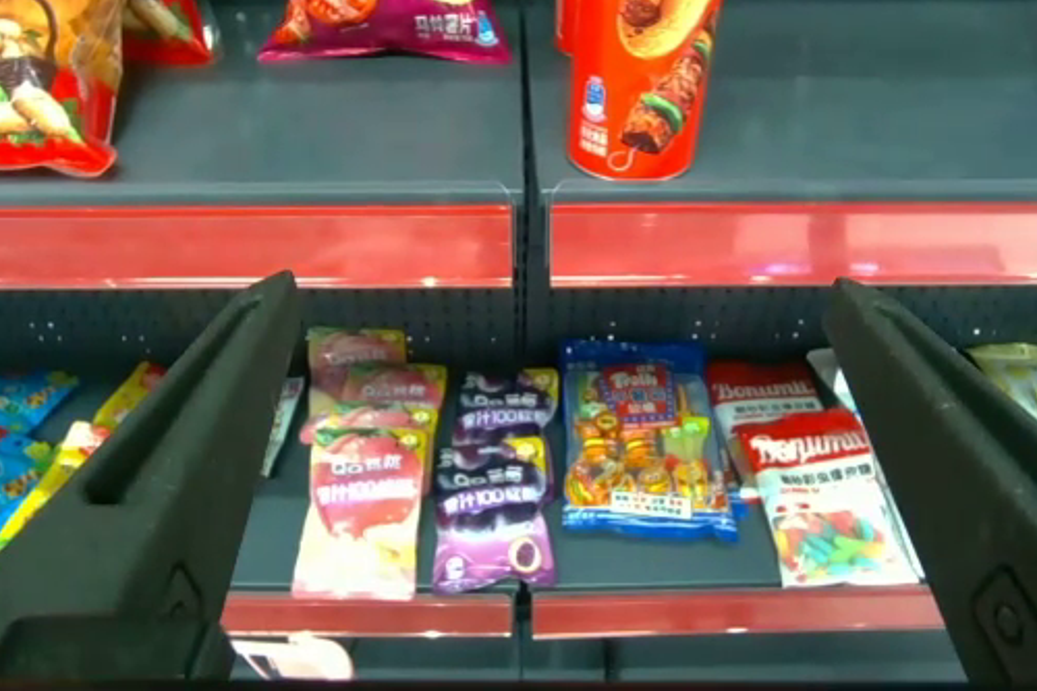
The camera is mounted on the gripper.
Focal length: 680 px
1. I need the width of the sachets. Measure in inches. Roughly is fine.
4
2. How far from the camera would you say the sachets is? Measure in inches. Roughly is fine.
26
